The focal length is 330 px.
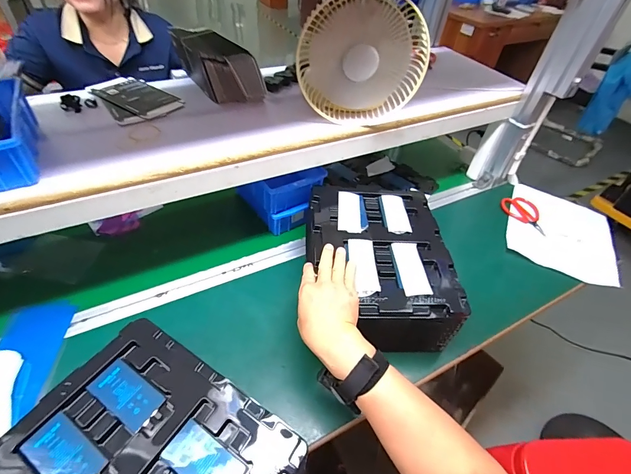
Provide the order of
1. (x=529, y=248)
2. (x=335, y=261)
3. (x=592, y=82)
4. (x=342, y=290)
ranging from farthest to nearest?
(x=592, y=82)
(x=529, y=248)
(x=335, y=261)
(x=342, y=290)

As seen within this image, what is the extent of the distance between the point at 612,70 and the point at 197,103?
2401 millimetres

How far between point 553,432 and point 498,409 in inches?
6.35

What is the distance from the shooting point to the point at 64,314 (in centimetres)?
53.4

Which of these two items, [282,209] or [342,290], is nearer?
[342,290]

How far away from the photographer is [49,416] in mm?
362

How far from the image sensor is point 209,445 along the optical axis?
359 mm

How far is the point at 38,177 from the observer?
407 mm

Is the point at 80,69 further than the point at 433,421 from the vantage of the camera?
Yes

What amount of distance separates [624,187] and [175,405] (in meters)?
2.13

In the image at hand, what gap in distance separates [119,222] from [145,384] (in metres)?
0.40

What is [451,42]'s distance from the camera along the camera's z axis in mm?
2191

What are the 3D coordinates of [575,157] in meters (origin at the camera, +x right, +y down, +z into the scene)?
(1.782, -0.542, 2.304)

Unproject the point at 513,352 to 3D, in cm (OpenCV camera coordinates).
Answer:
(68.7, 40.2, 117.5)

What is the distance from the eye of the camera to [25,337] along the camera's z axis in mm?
502

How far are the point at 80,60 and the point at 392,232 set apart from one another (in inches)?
38.62

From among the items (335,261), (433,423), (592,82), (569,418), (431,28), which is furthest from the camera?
(592,82)

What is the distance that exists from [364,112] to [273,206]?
23.4cm

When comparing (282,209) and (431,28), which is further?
(431,28)

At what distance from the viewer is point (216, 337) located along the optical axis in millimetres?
531

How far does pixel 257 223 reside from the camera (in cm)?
89.1

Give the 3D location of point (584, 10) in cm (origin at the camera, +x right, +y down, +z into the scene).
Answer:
(47.2, -39.7, 58.6)

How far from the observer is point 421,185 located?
2.783ft
